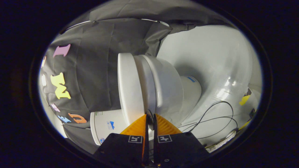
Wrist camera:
Depth comparison between the spot at (88, 96) and the spot at (139, 127): which is farther? Use a full sentence.
Looking at the spot at (88, 96) and the spot at (139, 127), the one further back is the spot at (88, 96).
Could you check which is nearer to the camera, the spot at (95, 60) or the spot at (208, 116)? Use a full sentence.
Between the spot at (95, 60) and the spot at (208, 116), the lens is nearest to the spot at (208, 116).
What's the depth to the spot at (182, 68)? Use a full sentence.
The spot at (182, 68) has a depth from the camera of 0.584 m.
Compare the depth of the spot at (212, 72) and the spot at (115, 51); which is closer to the camera? Use a full sentence.
Measured from the camera, the closer of the spot at (212, 72) and the spot at (115, 51) is the spot at (212, 72).
Calculate the distance from the spot at (182, 68) to the spot at (115, 51). Reply in plain English.
Straight-line distance, the spot at (182, 68) to the spot at (115, 51): 0.743 m.
